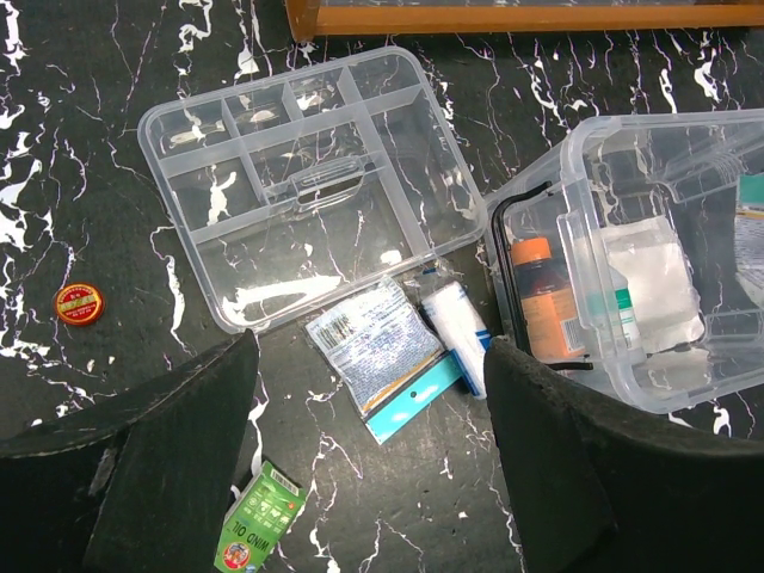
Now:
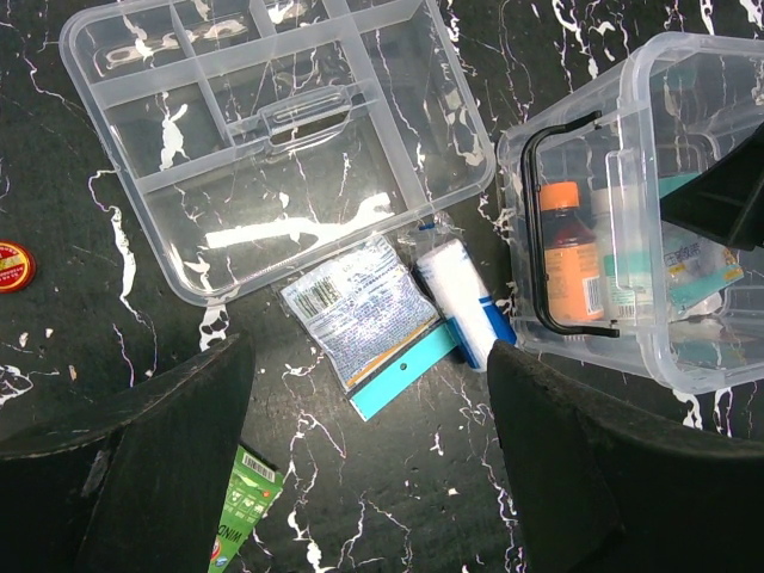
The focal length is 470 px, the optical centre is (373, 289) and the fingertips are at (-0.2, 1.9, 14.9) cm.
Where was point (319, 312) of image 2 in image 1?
[338, 343]
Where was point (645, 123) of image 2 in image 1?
[583, 190]
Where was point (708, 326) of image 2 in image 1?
[695, 352]
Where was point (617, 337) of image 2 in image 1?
[592, 369]
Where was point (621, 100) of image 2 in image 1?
[563, 173]
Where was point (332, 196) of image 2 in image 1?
[348, 246]
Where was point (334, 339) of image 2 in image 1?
[352, 368]
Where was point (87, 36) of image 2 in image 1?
[159, 124]
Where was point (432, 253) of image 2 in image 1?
[434, 294]
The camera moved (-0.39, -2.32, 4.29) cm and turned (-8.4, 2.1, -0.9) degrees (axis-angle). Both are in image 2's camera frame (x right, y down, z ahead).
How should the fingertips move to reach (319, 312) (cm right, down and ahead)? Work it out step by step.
Same point in image 1: (338, 343)
Lens distortion: small
Corrected for the turn = (338, 343) rotated by (8.4, -2.1, 0.9) degrees = (321, 273)
Disparity in y = 273 - 312 = -39 px
Pixels from centre = 273 - 289 = -16 px
Depth = (focal length · move down - pixels from centre · move ahead) / disparity = (470 · (-2.32) - (-16) · 4.29) / (-39) = (-1090.4 - (-68.64)) / (-39) = -1021.76 / (-39) = 26.2 cm
Right of the camera = (x - centre x) · depth / focal length = (319 - 373) · 26.2 / 470 = -3.0 cm
Down from the camera = (y - centre y) · depth / focal length = (312 - 289) · 26.2 / 470 = 1.3 cm
Offset = (right, down, depth) - fingertips = (-3.0, 1.3, 26.2) - (-0.2, 1.9, 14.9) = (-2.8, -0.6, 11.3) cm
Between the fingers? no
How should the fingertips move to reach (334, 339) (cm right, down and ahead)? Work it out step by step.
Same point in image 1: (352, 368)
Lens distortion: small
Corrected for the turn = (352, 368) rotated by (8.4, -2.1, 0.9) degrees = (334, 298)
Disparity in y = 298 - 339 = -41 px
Pixels from centre = 298 - 289 = 9 px
Depth = (focal length · move down - pixels from centre · move ahead) / disparity = (470 · (-2.32) - 9 · 4.29) / (-41) = (-1090.4 - 38.61) / (-41) = -1129.01 / (-41) = 27.5 cm
Right of the camera = (x - centre x) · depth / focal length = (334 - 373) · 27.5 / 470 = -2.3 cm
Down from the camera = (y - centre y) · depth / focal length = (339 - 289) · 27.5 / 470 = 2.9 cm
Offset = (right, down, depth) - fingertips = (-2.3, 2.9, 27.5) - (-0.2, 1.9, 14.9) = (-2.1, 1.0, 12.6) cm
Between the fingers? no
